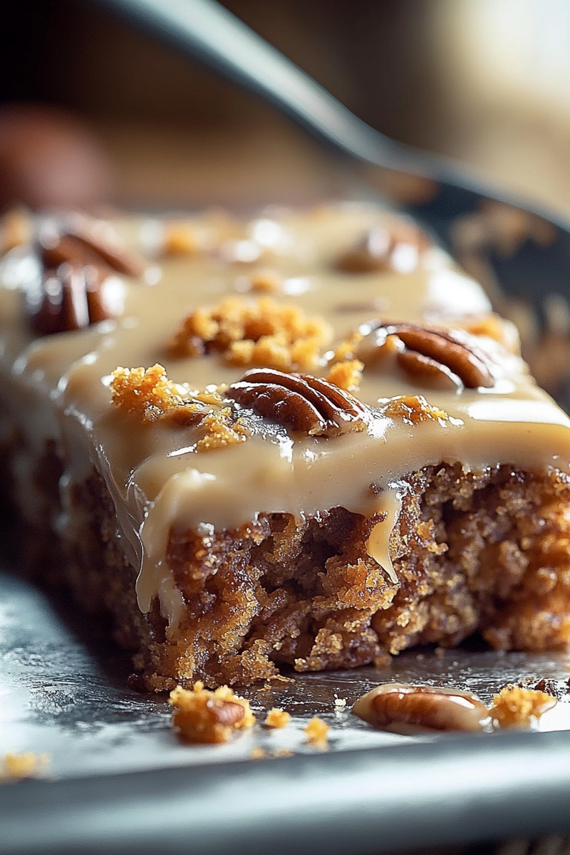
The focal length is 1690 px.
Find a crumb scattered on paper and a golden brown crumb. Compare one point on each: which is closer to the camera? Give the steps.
Crumb scattered on paper: at (519, 706), depth: about 30.7 cm
Golden brown crumb: at (253, 334), depth: about 36.6 cm
Compare the depths: 30.7 < 36.6
Closer: crumb scattered on paper
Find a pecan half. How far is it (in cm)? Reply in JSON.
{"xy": [299, 402], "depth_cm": 32.5}
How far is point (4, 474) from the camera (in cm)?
41.8
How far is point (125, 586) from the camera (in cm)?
35.0
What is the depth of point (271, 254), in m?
0.441
